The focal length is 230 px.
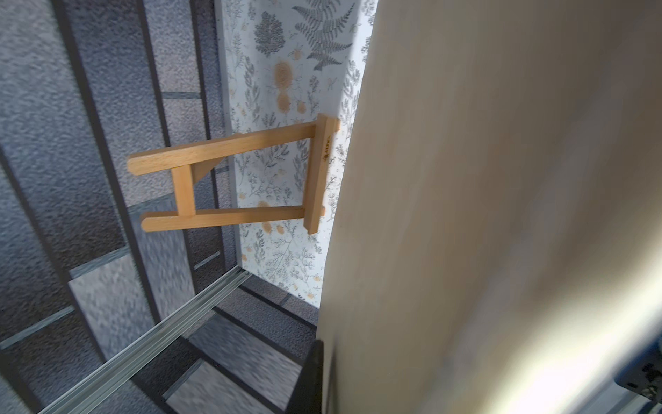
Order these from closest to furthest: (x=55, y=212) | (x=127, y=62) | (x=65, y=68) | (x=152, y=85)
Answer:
(x=65, y=68) < (x=55, y=212) < (x=127, y=62) < (x=152, y=85)

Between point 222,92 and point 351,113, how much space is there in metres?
0.300

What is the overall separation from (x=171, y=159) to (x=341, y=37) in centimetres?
27.3

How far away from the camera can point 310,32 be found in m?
0.357

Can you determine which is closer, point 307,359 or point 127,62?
point 307,359

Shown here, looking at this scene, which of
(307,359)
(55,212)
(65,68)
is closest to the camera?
(307,359)

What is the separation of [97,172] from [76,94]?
103 mm

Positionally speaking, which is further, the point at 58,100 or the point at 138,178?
the point at 138,178

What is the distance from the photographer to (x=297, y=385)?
0.067 m

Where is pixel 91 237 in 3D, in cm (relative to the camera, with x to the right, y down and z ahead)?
(-37.8, 4.4, 37.9)

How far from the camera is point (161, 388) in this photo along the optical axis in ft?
1.474

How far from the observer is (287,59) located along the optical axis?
1.277 ft

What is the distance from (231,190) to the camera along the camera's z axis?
1.882ft

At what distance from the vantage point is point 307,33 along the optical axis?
359mm

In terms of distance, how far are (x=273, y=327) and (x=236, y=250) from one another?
222mm

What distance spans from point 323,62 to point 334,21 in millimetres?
51

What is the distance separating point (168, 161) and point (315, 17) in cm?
27.9

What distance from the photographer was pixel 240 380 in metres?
0.473

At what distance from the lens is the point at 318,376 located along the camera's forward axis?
7.0cm

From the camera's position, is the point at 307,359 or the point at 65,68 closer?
the point at 307,359

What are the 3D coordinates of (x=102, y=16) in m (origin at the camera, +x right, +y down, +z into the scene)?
(-0.309, -0.241, 0.324)

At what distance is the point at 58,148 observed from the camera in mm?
322

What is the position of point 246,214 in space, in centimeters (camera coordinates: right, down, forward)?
(-12.3, 1.1, 34.6)
